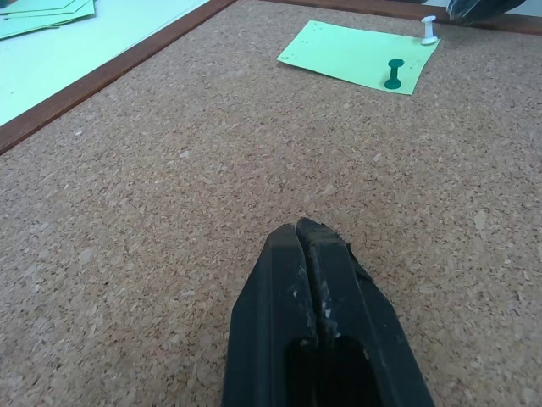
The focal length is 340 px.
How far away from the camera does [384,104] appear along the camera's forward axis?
0.149 metres

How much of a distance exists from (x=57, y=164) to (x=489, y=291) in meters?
0.166

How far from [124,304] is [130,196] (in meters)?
0.044

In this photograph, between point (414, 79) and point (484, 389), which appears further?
point (414, 79)

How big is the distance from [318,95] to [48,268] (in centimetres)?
13.0

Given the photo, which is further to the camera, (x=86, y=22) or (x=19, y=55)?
(x=86, y=22)

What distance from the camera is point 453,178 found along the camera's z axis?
0.389 feet

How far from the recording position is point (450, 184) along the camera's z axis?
0.117 metres

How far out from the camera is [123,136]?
0.150 m

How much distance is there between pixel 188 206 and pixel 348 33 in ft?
0.486

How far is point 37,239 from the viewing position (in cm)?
11.6

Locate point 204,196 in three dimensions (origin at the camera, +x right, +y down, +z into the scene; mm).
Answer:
(-25, -3, 123)

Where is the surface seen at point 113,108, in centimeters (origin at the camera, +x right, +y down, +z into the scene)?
(-8.0, -4.9, 16.6)

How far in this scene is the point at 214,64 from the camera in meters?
0.186

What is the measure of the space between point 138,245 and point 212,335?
0.135ft

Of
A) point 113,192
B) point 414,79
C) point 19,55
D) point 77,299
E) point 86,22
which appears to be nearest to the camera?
point 77,299

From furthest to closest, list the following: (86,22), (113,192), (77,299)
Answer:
(86,22)
(113,192)
(77,299)

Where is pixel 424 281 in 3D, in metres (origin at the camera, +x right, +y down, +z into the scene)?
(0.044, 0.022, 0.095)

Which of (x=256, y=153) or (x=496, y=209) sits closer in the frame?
(x=496, y=209)

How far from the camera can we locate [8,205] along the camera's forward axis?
128 mm

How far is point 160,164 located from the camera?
136mm

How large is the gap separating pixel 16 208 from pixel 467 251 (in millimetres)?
160

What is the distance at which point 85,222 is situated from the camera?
119 mm
